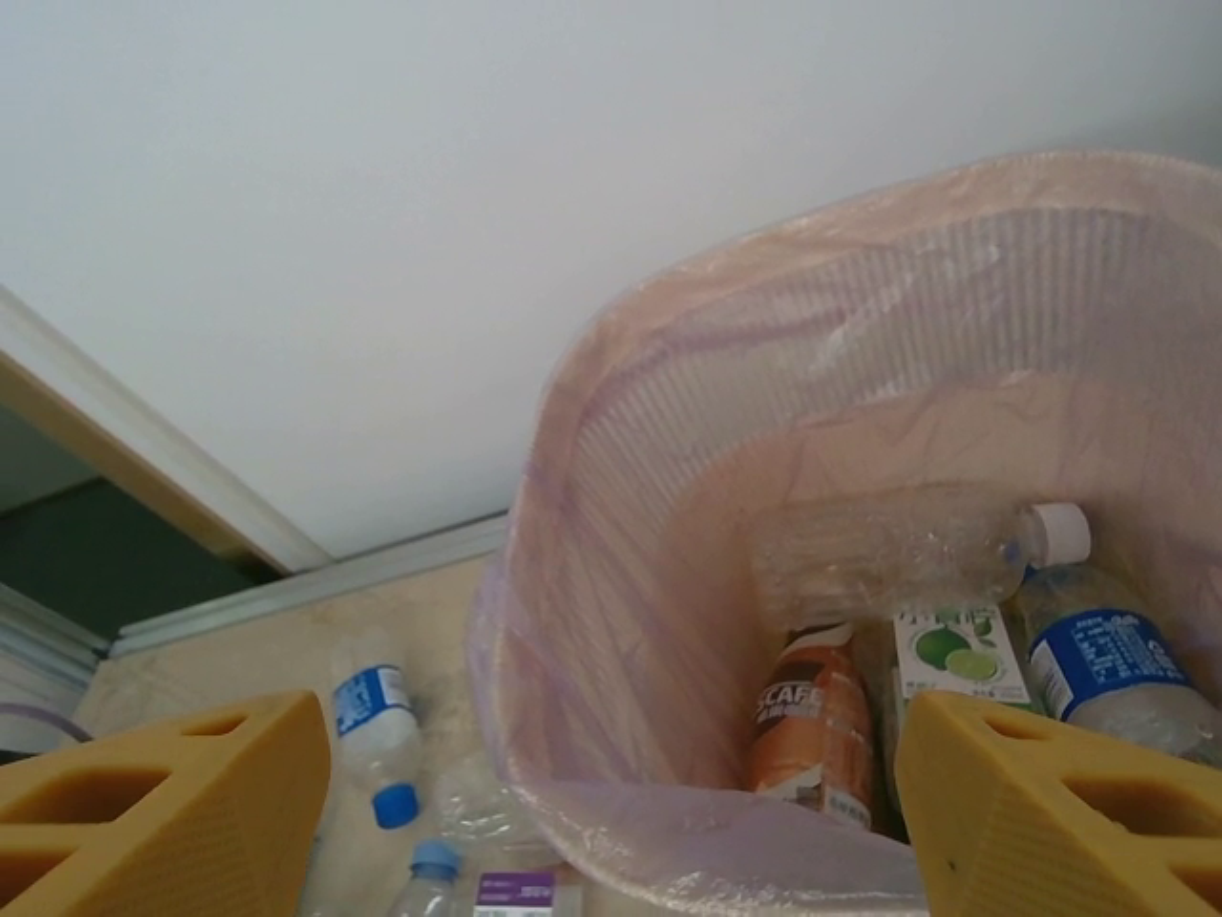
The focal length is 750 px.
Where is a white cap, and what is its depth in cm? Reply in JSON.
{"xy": [1060, 533], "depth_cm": 36.6}
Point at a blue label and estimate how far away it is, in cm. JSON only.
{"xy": [1108, 679], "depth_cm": 30.8}
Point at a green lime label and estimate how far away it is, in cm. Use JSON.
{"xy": [949, 660], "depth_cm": 35.8}
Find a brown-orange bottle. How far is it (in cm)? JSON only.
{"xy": [812, 736], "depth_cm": 34.6}
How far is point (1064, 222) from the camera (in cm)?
27.5
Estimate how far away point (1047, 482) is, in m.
0.37
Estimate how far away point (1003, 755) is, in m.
0.07
